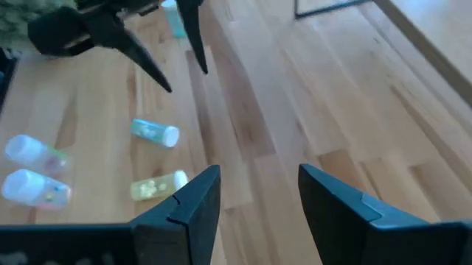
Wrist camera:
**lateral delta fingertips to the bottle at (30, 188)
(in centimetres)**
23.6 cm to the left

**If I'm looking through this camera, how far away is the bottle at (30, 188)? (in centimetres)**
roughly 25.3 cm

